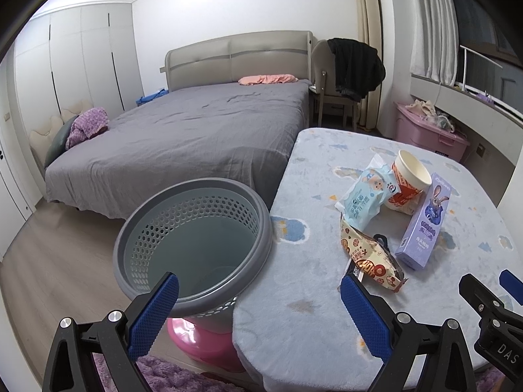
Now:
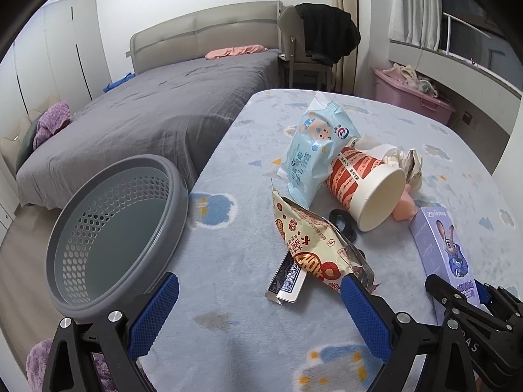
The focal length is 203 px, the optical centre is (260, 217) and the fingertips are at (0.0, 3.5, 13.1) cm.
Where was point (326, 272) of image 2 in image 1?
[377, 271]
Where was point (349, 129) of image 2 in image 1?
[396, 187]
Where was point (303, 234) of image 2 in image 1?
[363, 248]
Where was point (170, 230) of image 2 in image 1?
[266, 243]
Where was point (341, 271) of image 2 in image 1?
[387, 269]
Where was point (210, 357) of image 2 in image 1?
[301, 330]
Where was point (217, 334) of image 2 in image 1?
[305, 314]
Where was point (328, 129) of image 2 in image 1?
[383, 183]
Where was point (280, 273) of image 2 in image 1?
[347, 273]
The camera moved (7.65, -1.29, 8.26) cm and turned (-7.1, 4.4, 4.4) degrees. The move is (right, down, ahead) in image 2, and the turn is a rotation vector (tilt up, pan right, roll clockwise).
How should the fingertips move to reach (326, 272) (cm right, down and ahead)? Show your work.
Match in image 1: (377, 271)
Lens distortion: too large to triangulate
Depth by eye: about 13.6 cm
Right of the camera: about 4.8 cm
Down from the camera: about 3.9 cm
From the fingertips = (right, down, depth) - fingertips = (4.8, 3.9, 13.6) - (0.0, 3.5, 13.1) = (4.8, 0.4, 0.5) cm
If I closed now, would that point be between the fingertips? maybe
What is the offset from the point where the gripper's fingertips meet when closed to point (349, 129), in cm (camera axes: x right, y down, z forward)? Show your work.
Match in image 1: (396, 187)
Lens distortion: too large to triangulate
Depth by eye: about 15.9 cm
Right of the camera: about 8.1 cm
Down from the camera: about -8.0 cm
From the fingertips = (right, down, depth) - fingertips = (8.1, -8.0, 15.9) - (0.0, 3.5, 13.1) = (8.1, -11.5, 2.8) cm
If I closed now, would that point be between the fingertips? no
